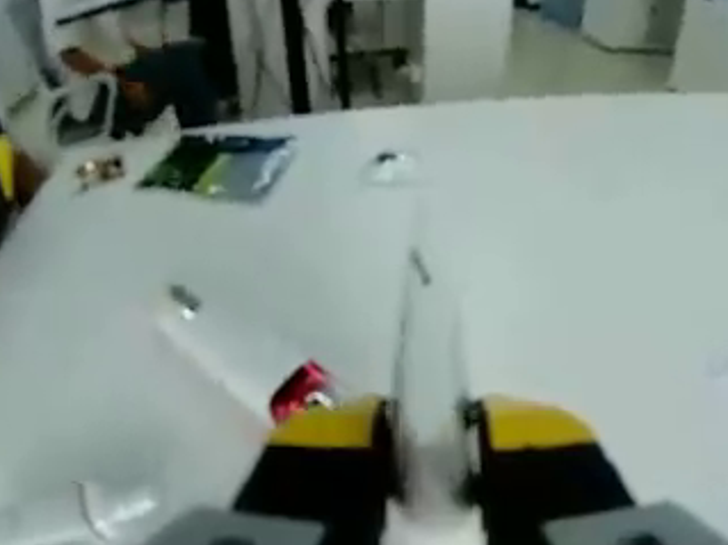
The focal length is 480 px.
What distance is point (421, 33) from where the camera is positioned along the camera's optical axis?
5.732 feet

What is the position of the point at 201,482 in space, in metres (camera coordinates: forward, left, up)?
(0.230, 0.089, -0.115)

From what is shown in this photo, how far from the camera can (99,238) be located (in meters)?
0.392

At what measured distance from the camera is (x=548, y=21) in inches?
135.63

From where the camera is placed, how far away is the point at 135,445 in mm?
245

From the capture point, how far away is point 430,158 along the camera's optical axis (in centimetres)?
45.7

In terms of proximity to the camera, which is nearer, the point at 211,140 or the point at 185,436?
the point at 185,436

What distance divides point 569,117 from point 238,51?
61.31 inches

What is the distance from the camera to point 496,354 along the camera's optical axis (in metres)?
0.280

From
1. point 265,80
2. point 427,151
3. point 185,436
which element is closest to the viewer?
point 185,436

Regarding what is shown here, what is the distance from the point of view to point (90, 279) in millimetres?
352

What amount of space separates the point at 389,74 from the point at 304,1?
58.8cm

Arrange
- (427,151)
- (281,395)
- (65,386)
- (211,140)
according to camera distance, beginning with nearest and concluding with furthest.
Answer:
1. (281,395)
2. (65,386)
3. (427,151)
4. (211,140)

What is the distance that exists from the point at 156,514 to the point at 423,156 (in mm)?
392

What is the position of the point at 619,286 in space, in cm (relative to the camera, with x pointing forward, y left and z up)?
(30.9, -18.1, -1.5)

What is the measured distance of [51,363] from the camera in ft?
0.941

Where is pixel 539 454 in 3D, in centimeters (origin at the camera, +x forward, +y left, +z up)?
(8.6, -3.3, -3.8)

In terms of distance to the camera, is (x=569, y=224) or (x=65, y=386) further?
(x=569, y=224)

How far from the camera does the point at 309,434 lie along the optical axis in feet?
0.323

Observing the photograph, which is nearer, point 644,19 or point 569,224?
point 569,224

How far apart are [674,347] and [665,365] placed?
0.058 ft

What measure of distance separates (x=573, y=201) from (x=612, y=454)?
24.3 centimetres

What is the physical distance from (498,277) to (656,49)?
3560 millimetres
